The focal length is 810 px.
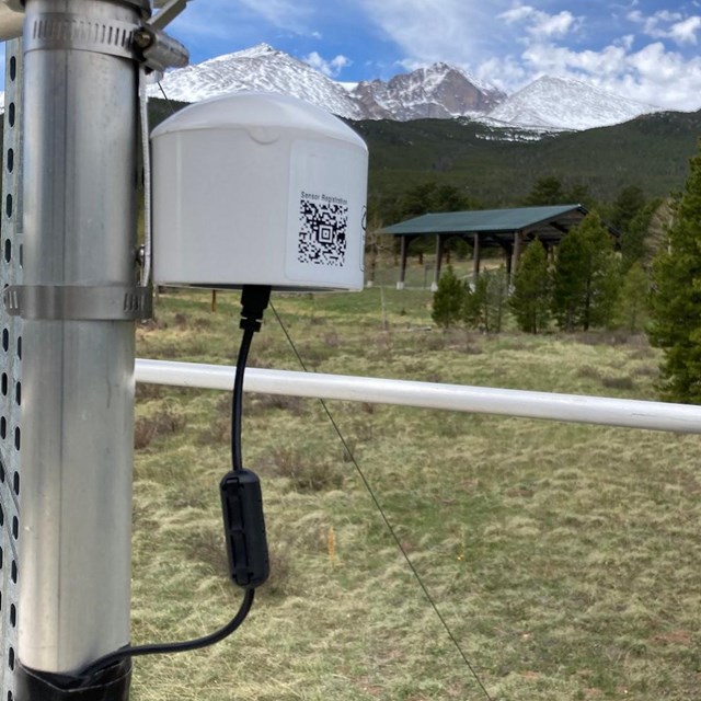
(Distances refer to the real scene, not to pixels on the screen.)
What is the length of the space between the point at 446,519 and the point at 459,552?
0.07 meters

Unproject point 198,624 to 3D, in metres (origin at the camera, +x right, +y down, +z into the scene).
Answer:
(-0.23, 0.42, 1.24)

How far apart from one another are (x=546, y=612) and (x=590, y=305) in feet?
52.3

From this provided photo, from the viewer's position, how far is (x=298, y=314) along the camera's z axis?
1350 centimetres

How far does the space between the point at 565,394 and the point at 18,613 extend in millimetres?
616

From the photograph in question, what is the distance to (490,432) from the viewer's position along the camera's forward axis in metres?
1.46

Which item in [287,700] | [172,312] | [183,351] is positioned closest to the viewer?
[287,700]

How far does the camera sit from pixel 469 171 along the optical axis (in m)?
40.1

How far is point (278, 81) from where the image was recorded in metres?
1.37

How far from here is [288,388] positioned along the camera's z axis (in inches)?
42.5

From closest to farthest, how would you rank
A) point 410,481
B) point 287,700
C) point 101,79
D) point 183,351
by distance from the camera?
point 101,79 → point 287,700 → point 410,481 → point 183,351

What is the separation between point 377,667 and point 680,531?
1.62 feet

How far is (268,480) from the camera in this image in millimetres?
1486

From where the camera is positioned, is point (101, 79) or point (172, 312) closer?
point (101, 79)

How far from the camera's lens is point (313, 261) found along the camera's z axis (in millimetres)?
543

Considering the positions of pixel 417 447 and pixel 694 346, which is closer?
pixel 417 447

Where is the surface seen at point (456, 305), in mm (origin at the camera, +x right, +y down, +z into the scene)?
(2031, -873, 15578)

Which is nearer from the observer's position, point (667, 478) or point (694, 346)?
point (667, 478)

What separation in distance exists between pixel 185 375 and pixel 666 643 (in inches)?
30.2

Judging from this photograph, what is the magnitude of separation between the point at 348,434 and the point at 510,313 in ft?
50.2

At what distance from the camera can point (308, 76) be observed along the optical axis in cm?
189

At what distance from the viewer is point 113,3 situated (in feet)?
1.74

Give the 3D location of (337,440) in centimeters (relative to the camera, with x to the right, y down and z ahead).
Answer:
(-3, 18, 162)
